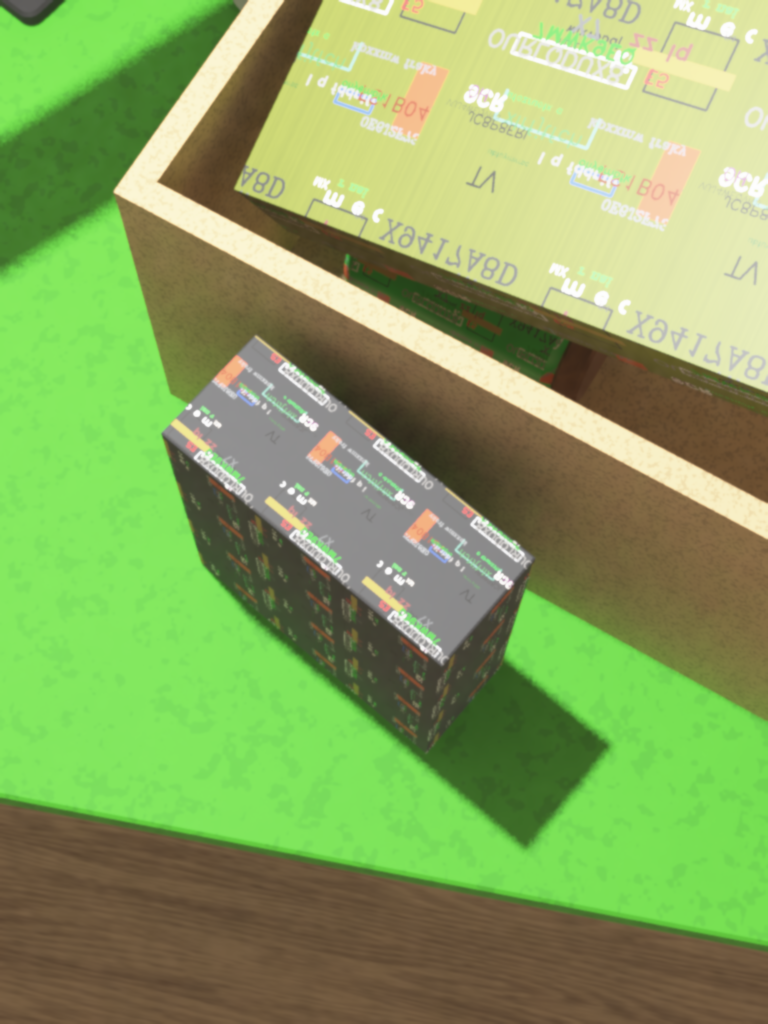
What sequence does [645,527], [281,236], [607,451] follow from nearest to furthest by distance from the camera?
[607,451] < [645,527] < [281,236]

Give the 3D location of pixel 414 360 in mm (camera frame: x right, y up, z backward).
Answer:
(13, 62, -707)

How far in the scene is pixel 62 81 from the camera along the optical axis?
99.1 centimetres

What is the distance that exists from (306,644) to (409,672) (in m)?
0.132

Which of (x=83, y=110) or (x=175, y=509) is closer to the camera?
(x=175, y=509)

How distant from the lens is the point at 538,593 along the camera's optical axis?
891mm

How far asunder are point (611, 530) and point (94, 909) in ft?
3.003

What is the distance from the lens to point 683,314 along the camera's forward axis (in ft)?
2.162

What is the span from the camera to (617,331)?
668 millimetres

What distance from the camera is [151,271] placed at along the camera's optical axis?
2.557 feet

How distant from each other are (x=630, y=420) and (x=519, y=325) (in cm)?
9.9

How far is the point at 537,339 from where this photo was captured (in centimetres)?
86.3

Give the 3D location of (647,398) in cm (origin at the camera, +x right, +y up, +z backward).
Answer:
(14.3, 6.1, -92.8)

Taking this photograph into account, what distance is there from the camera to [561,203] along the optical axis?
2.257 ft

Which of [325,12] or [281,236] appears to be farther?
[281,236]

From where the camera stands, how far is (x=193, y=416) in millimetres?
722

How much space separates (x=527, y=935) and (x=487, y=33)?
993mm
